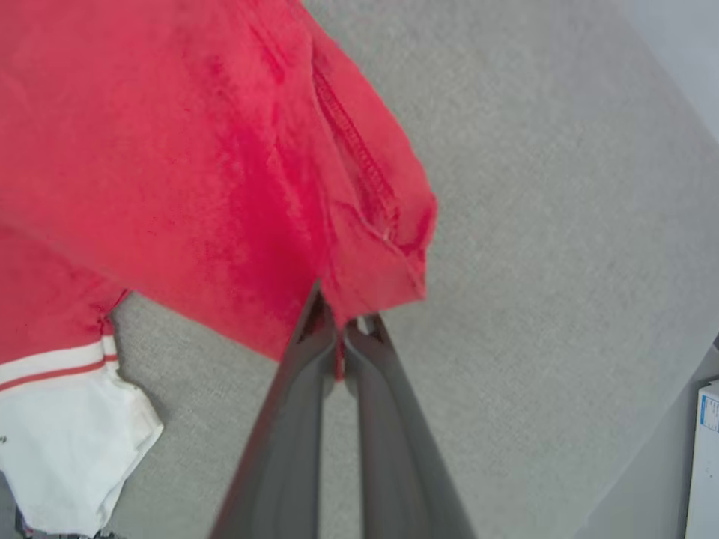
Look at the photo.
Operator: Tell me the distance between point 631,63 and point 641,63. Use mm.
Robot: 11 mm
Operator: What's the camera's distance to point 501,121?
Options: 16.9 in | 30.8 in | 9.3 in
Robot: 9.3 in
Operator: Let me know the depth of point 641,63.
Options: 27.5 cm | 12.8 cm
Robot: 27.5 cm
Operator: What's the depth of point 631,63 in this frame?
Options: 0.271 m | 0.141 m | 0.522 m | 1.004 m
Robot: 0.271 m
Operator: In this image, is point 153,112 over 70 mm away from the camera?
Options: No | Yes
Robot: Yes
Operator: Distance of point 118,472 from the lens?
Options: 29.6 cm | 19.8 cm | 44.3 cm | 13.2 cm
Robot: 19.8 cm
